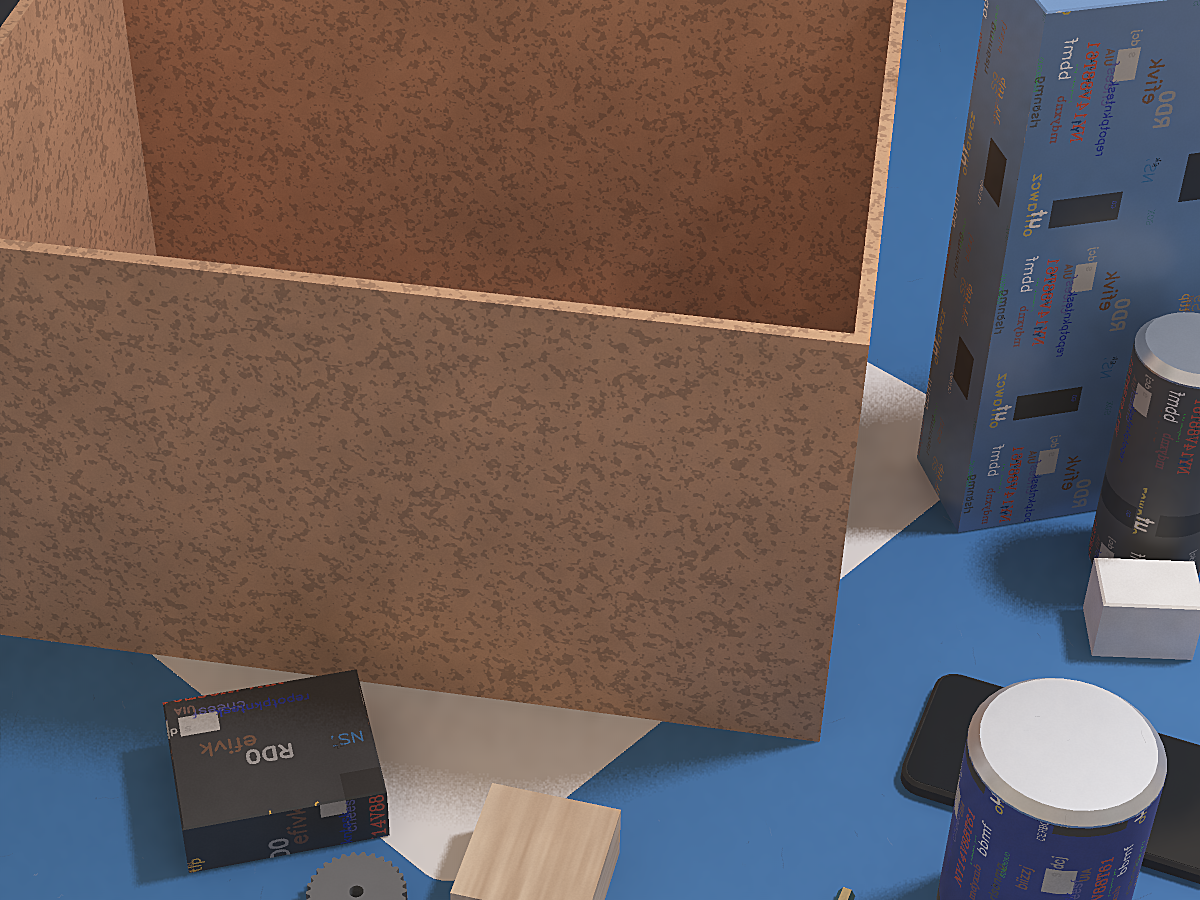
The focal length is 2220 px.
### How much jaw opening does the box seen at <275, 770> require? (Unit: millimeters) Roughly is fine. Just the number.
83

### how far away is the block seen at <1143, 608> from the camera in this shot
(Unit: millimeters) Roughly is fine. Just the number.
994

